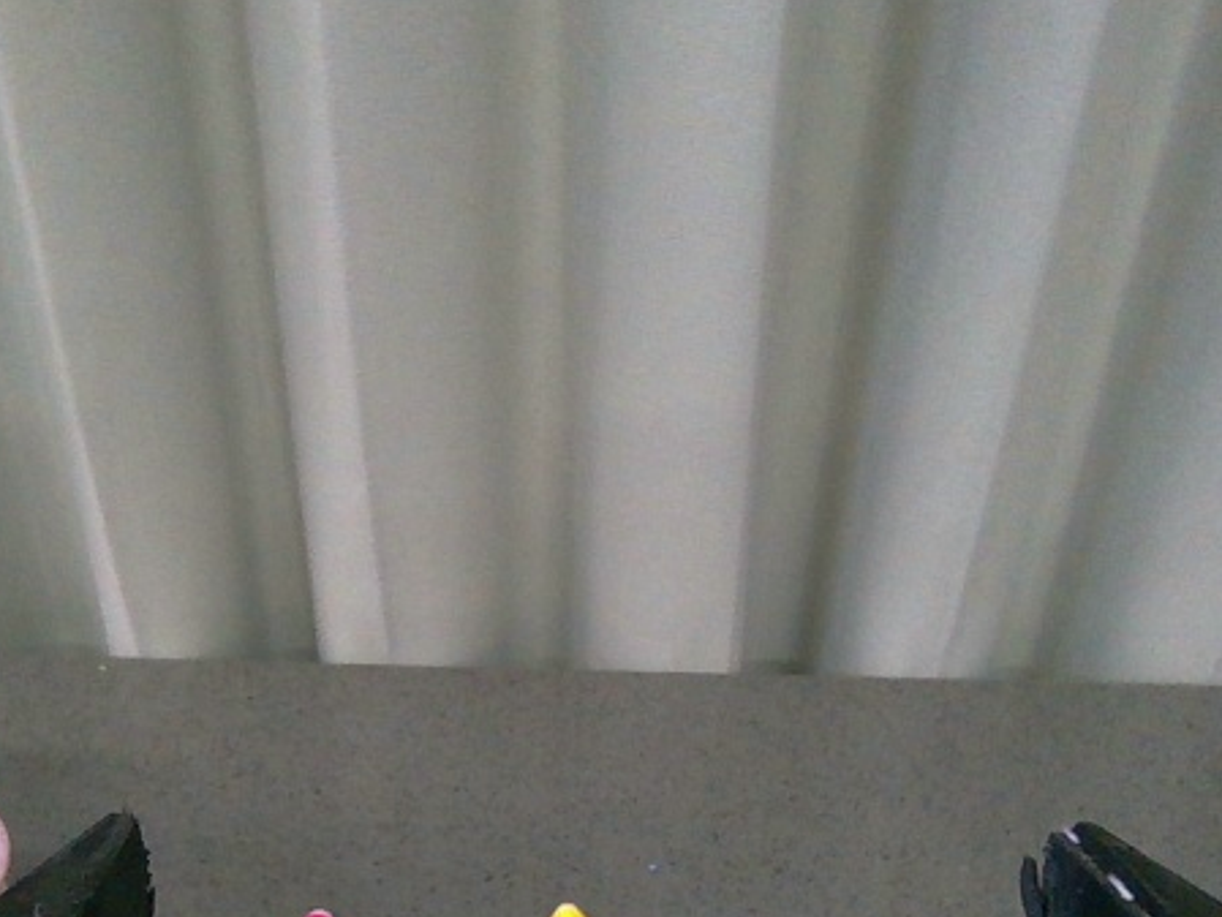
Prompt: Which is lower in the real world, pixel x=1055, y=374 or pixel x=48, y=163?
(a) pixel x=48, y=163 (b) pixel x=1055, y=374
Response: (b) pixel x=1055, y=374

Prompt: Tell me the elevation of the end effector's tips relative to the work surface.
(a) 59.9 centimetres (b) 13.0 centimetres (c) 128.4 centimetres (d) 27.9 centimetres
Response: (d) 27.9 centimetres

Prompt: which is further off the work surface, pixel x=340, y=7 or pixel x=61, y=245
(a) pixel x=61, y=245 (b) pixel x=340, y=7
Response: (b) pixel x=340, y=7

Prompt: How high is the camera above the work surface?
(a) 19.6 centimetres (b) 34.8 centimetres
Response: (b) 34.8 centimetres

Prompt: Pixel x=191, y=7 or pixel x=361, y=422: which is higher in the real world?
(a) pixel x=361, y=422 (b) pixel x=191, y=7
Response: (b) pixel x=191, y=7

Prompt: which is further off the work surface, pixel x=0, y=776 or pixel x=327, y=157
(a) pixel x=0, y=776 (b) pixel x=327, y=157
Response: (b) pixel x=327, y=157

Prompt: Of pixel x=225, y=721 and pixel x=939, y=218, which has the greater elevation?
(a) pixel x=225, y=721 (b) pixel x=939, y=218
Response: (b) pixel x=939, y=218

